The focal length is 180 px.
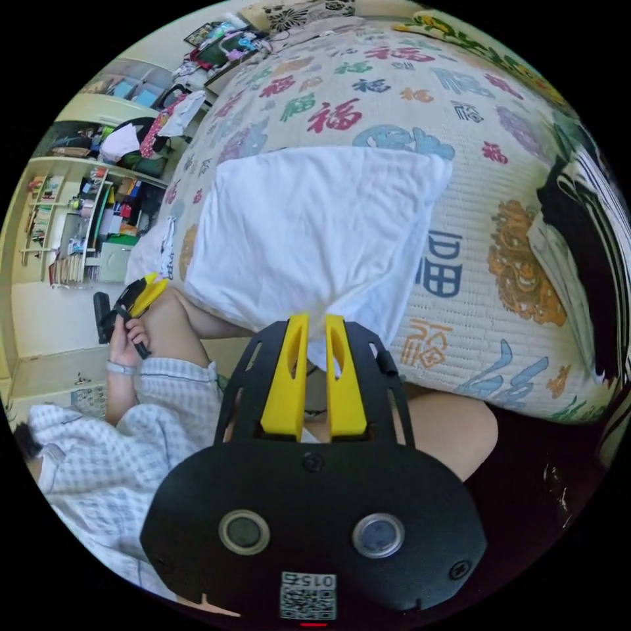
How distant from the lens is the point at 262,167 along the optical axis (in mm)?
340

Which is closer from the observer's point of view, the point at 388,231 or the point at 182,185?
the point at 388,231

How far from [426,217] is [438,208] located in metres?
0.027

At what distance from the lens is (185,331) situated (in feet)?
1.612

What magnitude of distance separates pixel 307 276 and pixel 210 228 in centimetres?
34.1

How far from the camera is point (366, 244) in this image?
10.31 inches

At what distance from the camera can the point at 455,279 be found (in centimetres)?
21.4

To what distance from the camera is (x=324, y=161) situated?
278mm

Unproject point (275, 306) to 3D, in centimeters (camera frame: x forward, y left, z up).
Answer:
(33.5, 7.4, 2.6)

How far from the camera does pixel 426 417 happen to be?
24.3 centimetres

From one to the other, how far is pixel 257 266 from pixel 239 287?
0.064 metres

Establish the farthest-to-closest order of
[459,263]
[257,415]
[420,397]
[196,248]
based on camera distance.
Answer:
[196,248]
[420,397]
[459,263]
[257,415]

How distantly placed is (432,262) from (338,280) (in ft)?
0.470

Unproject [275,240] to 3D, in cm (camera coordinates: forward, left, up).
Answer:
(32.5, 7.4, 15.0)

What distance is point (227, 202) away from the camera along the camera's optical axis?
1.284 feet

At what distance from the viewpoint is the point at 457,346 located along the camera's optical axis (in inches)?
8.52

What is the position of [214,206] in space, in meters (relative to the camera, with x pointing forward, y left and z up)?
(0.414, 0.282, 0.320)

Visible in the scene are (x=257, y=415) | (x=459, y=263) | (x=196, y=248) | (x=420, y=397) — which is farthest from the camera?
(x=196, y=248)

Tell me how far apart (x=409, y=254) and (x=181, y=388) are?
56.6cm

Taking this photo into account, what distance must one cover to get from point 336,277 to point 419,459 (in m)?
0.260

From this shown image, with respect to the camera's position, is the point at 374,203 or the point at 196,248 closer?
the point at 374,203

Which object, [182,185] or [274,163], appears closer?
[274,163]

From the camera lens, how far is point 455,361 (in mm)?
219
